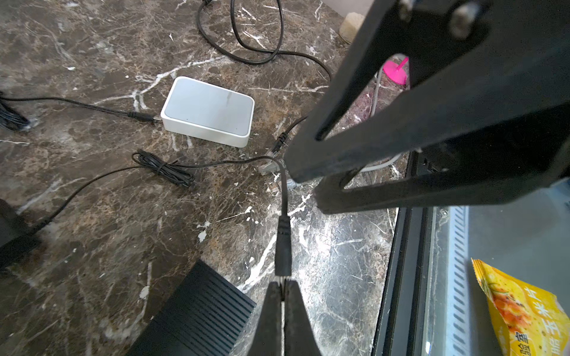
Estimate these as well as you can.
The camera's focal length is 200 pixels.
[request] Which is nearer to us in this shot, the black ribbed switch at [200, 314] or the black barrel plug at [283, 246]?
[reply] The black barrel plug.
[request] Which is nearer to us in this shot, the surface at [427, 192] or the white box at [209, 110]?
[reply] The surface at [427, 192].
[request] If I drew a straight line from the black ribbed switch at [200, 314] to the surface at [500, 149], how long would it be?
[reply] ~20.9 cm.
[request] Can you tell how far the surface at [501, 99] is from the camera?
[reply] ~4.5 cm.
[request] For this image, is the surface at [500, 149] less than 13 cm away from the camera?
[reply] Yes.
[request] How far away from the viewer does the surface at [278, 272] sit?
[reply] ~9.3 cm.
